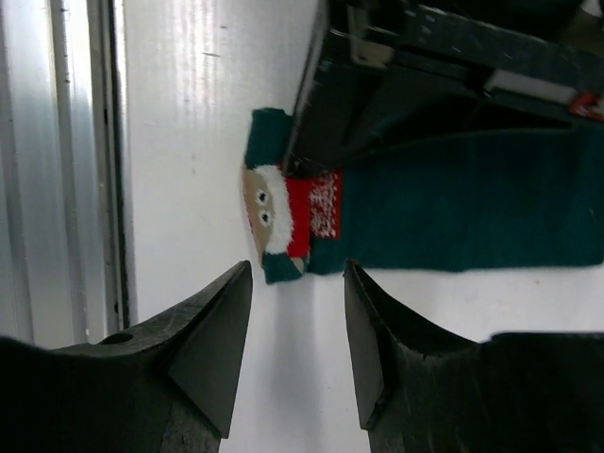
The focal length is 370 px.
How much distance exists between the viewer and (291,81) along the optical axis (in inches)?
7.69

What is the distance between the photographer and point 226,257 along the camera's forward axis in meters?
0.207

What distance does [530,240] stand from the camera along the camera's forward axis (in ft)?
0.704

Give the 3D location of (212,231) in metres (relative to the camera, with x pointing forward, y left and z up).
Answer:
(0.204, 0.053, -0.004)

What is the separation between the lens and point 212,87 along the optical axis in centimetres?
19.3

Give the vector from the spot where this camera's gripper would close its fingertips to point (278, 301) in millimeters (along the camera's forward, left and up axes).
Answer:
(63, 12, -25)

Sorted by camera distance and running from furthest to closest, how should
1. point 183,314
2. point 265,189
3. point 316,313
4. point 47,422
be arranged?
point 316,313
point 265,189
point 183,314
point 47,422

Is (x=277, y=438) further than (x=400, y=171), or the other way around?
(x=277, y=438)

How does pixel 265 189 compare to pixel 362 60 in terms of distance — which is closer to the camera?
pixel 362 60

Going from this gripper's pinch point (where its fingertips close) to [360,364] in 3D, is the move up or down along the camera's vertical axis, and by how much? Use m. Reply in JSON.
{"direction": "down", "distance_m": 0.020}

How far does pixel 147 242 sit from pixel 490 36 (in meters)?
0.183

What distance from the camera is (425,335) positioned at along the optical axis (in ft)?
0.253

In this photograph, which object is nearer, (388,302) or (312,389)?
(388,302)

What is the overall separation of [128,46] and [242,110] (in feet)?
0.214

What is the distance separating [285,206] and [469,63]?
0.342ft

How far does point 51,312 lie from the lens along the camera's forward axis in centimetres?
20.3

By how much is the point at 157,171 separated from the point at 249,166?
0.052 metres

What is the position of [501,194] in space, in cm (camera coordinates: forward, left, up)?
(20.9, -10.9, 1.7)

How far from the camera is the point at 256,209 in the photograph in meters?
0.191

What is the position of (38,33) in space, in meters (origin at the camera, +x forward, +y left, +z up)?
(0.183, 0.135, 0.095)

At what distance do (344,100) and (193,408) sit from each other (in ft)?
0.364

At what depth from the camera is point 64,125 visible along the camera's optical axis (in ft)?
0.622

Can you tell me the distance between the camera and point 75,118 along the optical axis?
19.0 centimetres

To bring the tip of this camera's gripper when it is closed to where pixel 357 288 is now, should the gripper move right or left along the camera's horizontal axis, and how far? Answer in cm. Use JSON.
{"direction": "right", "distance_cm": 2.0}

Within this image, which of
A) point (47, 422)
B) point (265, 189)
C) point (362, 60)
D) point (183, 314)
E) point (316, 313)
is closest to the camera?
point (47, 422)

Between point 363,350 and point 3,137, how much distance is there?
8.23 inches

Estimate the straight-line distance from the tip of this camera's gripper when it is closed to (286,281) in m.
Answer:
0.058
